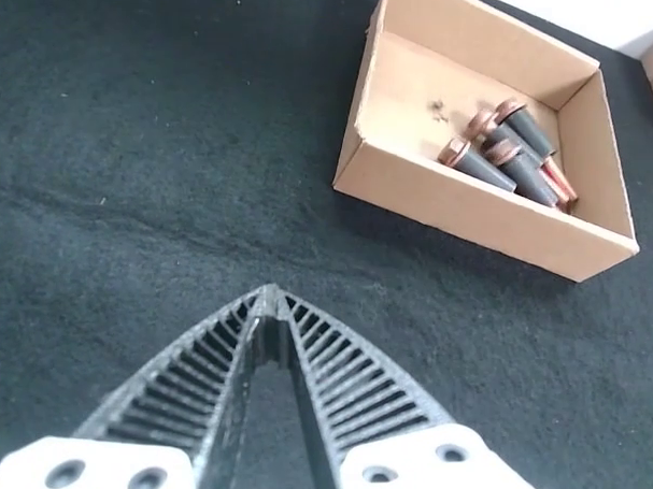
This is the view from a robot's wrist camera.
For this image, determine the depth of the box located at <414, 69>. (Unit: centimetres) The camera is 31.3 centimetres from the box located at <414, 69>.
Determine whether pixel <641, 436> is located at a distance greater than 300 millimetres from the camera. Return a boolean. false
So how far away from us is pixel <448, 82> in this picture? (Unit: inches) Looks like 12.6 inches.
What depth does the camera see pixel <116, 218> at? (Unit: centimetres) Close to 18.4 centimetres.
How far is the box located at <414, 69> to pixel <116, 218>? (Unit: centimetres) ~21.4 centimetres
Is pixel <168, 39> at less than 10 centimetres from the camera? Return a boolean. false
